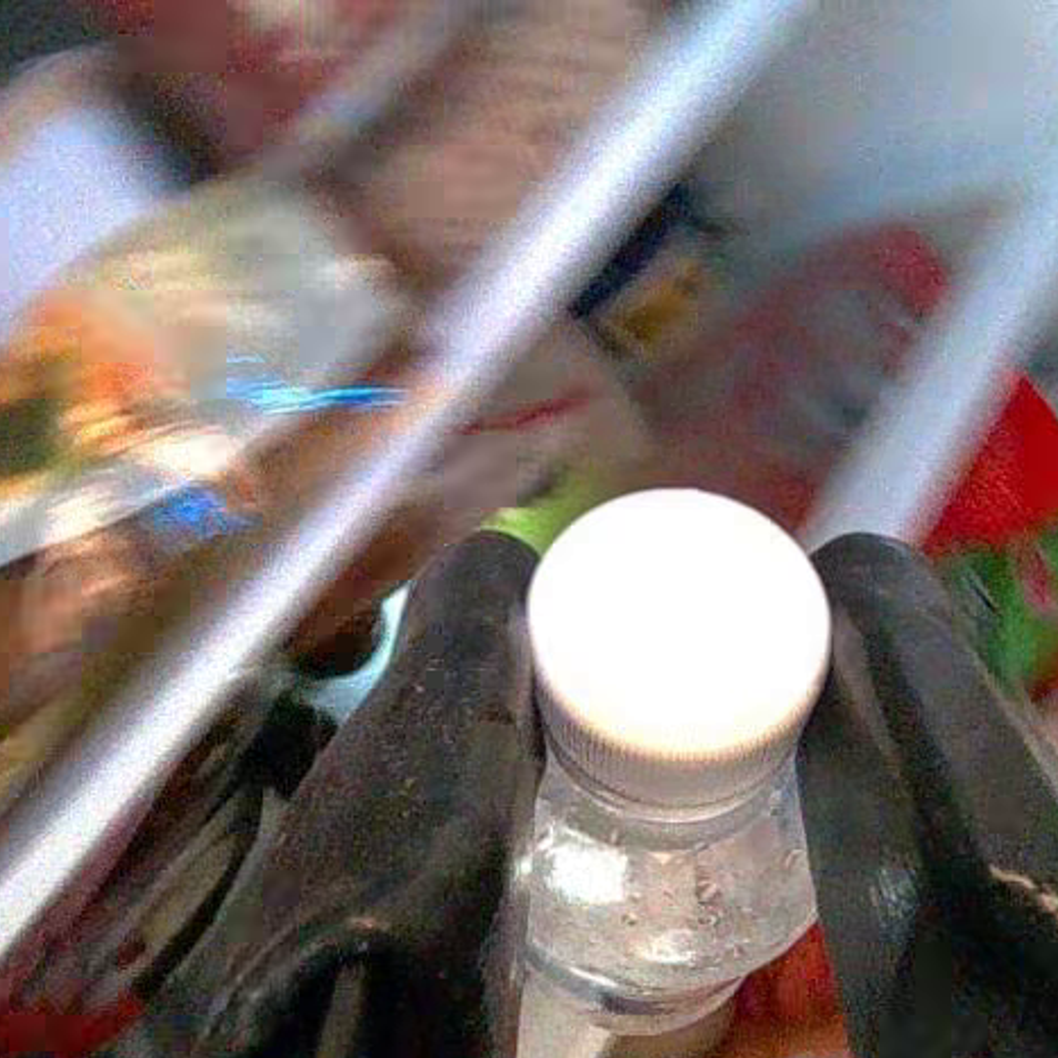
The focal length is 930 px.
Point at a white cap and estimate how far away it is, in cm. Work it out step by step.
Location: (676, 606)
Endpoints: (678, 490), (678, 805)
Size in pixels = 805 − 490 = 315 px
Real size ≈ 2.9 cm
Distance = focal length × real size / size in pixels = 930 × 2.9 / 315 = 8.6 cm
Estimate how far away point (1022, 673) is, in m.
0.411
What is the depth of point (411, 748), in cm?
6.5
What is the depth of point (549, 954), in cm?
11.1
